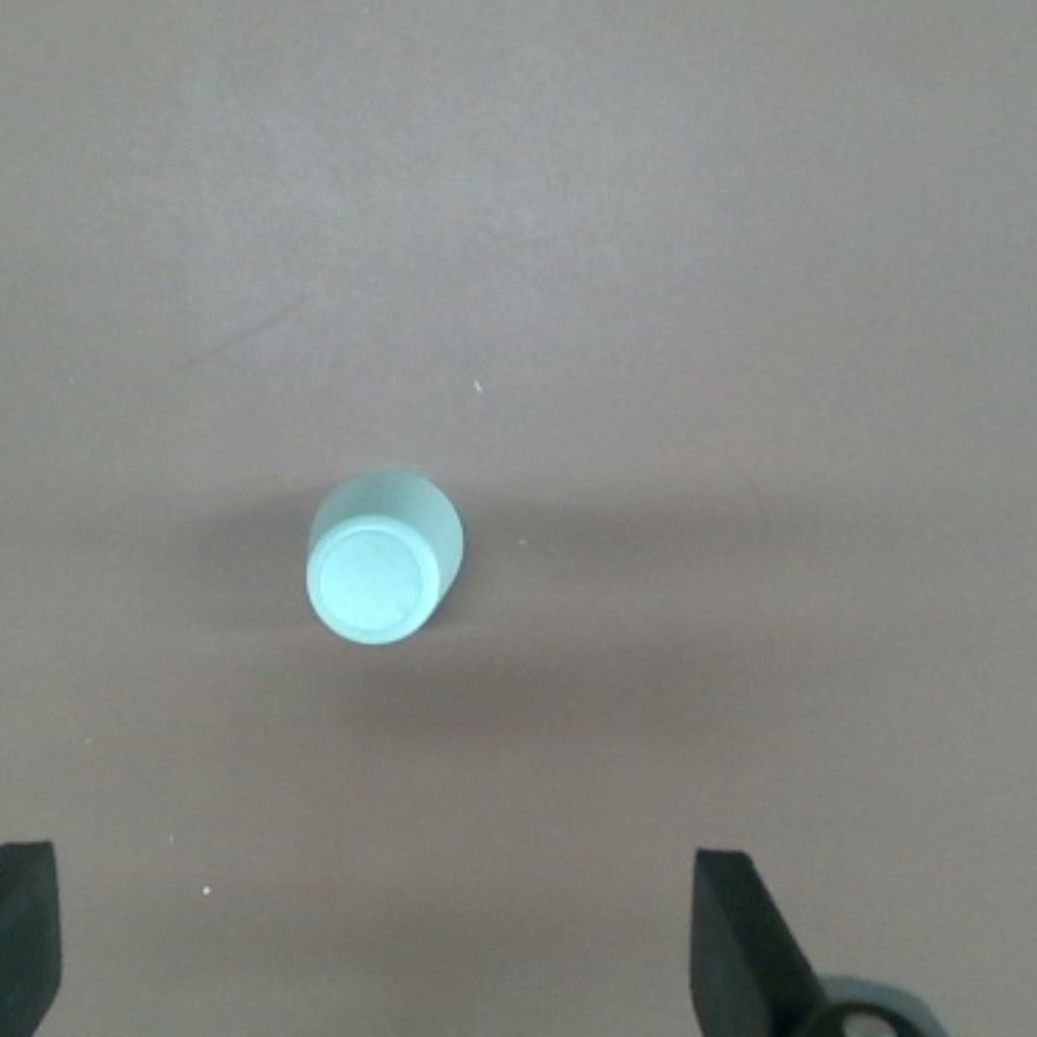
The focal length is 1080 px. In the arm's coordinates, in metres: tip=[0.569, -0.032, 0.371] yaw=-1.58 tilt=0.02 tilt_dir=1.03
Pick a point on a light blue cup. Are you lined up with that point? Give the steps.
Light blue cup: at (386, 542)
Going straight down, the gripper lands at: (437, 547)
Error right in the picture ~ -0.021 m
Error up in the picture ~ 0.005 m
Picture right, in the arm's axes = (cos(yaw), sin(yaw)) = (cos(-1.58), sin(-1.58)) = (-0.009, -1.000)
Picture up, in the arm's axes = (-sin(yaw), cos(yaw)) = (1.000, -0.009)
Move = error right * picture right + error up * picture up = -0.021 * (-0.009, -1.000) + 0.005 * (1.000, -0.009) = (0.005, 0.021) m
Goal = tip + move = (0.569, -0.032) + (0.005, 0.021) = (0.574, -0.011) m
Distance to move = sqrt(0.005**2 + 0.021**2) = 0.022 m
Lined up (within 0.02 m)? 0.022 >= 0.02, so no
